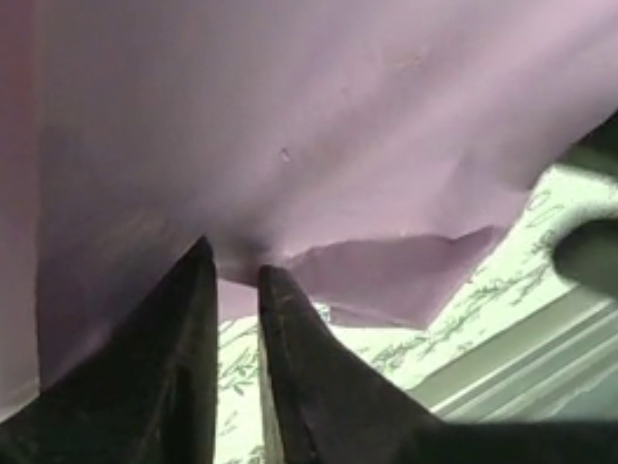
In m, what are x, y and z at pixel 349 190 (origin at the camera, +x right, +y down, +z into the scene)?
(0.007, -0.007, 0.152)

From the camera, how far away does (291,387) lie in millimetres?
93

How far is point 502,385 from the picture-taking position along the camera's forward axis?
0.324 metres

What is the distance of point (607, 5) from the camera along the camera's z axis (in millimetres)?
162

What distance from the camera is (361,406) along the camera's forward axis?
3.48 inches

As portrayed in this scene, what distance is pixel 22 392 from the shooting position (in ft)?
0.475

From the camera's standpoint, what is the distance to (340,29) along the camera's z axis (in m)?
0.124

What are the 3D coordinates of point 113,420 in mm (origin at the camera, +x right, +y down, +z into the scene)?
(-18, 17, 83)

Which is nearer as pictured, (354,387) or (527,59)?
(354,387)

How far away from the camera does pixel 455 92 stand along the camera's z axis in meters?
0.148

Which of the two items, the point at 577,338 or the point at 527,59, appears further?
the point at 577,338

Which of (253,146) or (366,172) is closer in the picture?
(253,146)

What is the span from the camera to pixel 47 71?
98 mm

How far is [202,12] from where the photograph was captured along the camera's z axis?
0.106 m

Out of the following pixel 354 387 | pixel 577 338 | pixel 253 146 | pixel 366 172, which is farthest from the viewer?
pixel 577 338

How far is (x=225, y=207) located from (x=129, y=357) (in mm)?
41

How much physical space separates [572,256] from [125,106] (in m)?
0.066

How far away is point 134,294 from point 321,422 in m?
0.063

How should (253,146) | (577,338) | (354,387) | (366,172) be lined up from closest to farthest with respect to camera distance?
(354,387) → (253,146) → (366,172) → (577,338)

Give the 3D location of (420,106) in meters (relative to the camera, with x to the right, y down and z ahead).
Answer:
(0.017, -0.020, 0.146)

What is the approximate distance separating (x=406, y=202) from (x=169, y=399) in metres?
0.082

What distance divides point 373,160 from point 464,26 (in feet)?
0.083

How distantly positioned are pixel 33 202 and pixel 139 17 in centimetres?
2.8
